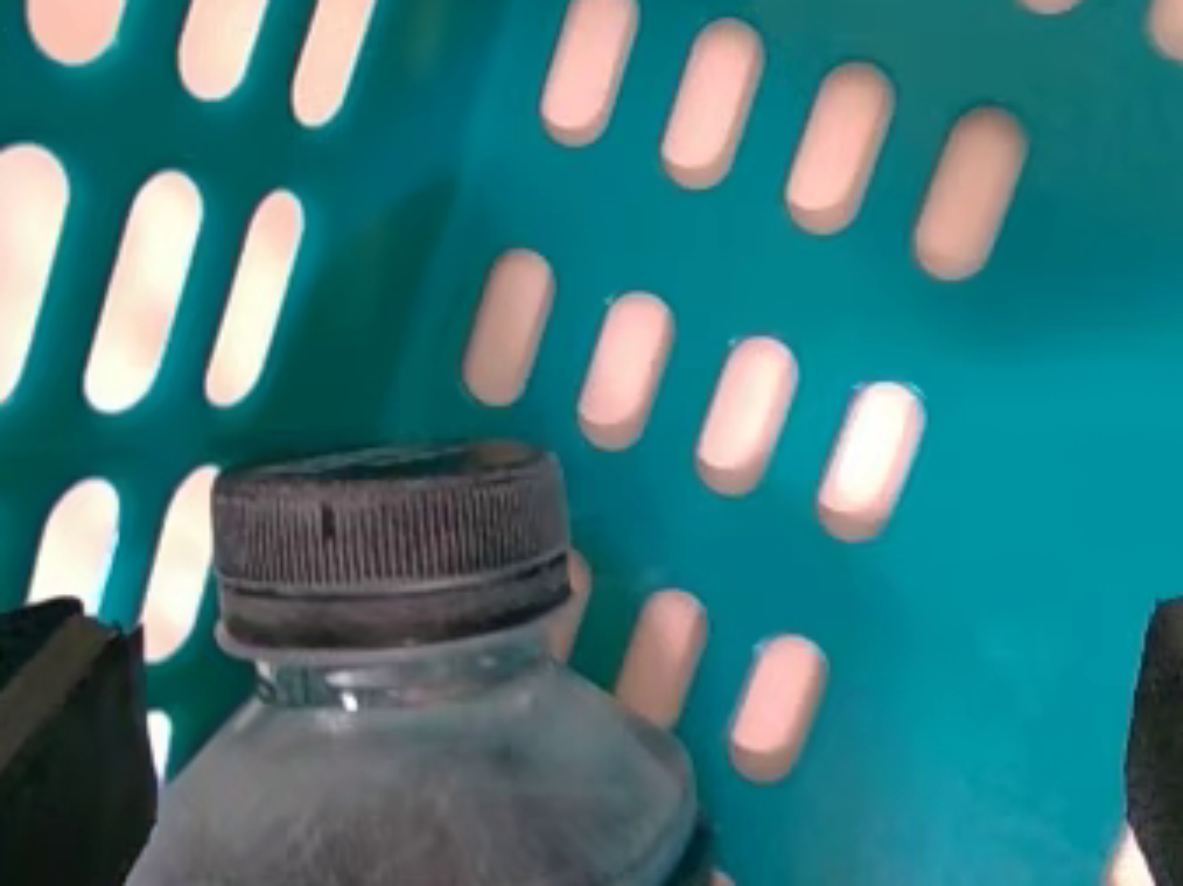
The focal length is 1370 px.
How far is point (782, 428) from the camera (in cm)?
18.5
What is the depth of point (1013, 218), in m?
0.175
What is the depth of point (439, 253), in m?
0.188
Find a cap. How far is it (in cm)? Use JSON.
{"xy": [379, 544], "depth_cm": 14.0}
